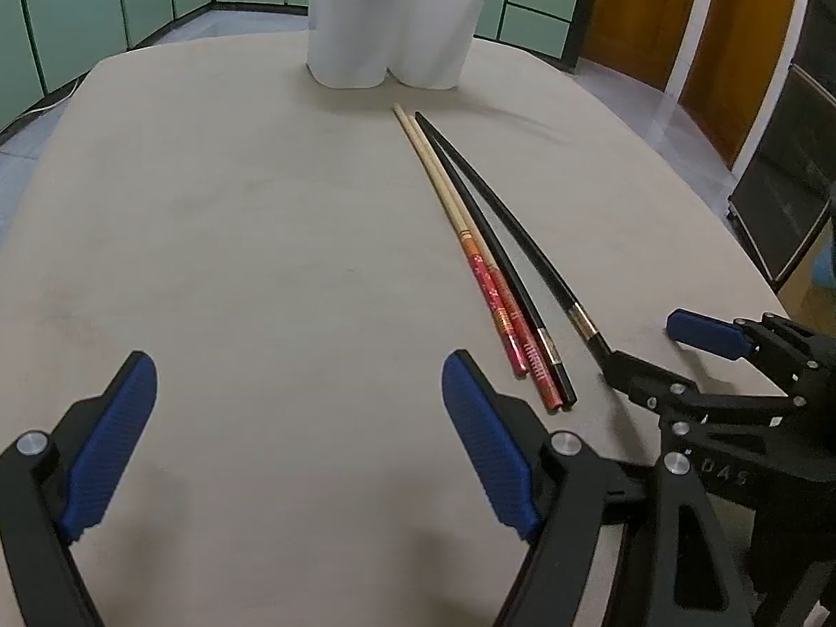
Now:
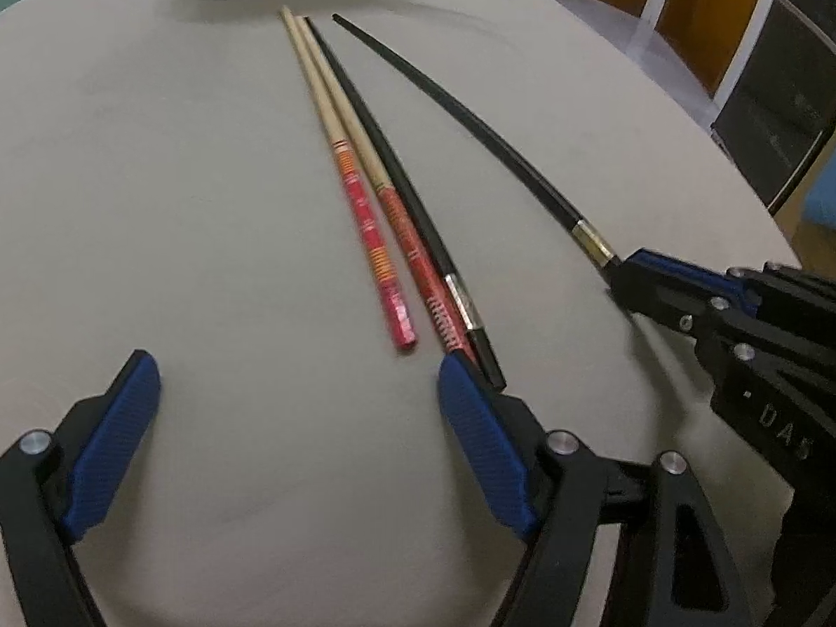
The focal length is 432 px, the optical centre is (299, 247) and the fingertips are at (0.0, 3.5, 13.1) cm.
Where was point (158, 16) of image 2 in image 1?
[283, 99]
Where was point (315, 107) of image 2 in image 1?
[440, 201]
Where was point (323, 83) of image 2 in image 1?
[443, 181]
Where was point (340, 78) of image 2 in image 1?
[452, 176]
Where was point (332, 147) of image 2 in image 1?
[458, 234]
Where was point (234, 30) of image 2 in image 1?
[354, 121]
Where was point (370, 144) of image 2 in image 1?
[480, 233]
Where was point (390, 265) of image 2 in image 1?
[507, 321]
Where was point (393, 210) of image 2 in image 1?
[500, 284]
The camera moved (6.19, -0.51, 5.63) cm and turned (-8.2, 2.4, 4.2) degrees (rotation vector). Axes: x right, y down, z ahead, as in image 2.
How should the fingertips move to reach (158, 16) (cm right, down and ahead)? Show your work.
Match in image 1: (283, 99)
Lens distortion: too large to triangulate
Depth by eye ≈ 25.9 cm
Right of the camera ≈ -9.9 cm
Down from the camera ≈ -16.2 cm
Offset = (right, down, depth) - fingertips = (-9.9, -16.2, 25.9) - (0.0, 3.5, 13.1) = (-9.9, -19.7, 12.8) cm
Is that point where the fingertips would close? no
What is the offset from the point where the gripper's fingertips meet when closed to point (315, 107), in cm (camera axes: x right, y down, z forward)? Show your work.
Match in image 1: (440, 201)
Lens distortion: small
With the camera's turn undone = (440, 201) rotated by (8.2, -2.4, -4.2) degrees = (418, 128)
Parallax in x = 418 - 315 = 103 px
Pixels from centre = 418 - 299 = 119 px
Depth = (focal length × move right - pixels from centre × move ahead) / parallax = (432 × 6.19 - 119 × 5.63) / 103 = (2674.08 - 669.97) / 103 = 2004.11 / 103 = 19.5 cm
Right of the camera ≈ 0.8 cm
Down from the camera ≈ -6.5 cm
Offset = (right, down, depth) - fingertips = (0.8, -6.5, 19.5) - (0.0, 3.5, 13.1) = (0.8, -10.0, 6.4) cm
Is that point where the fingertips would close? no
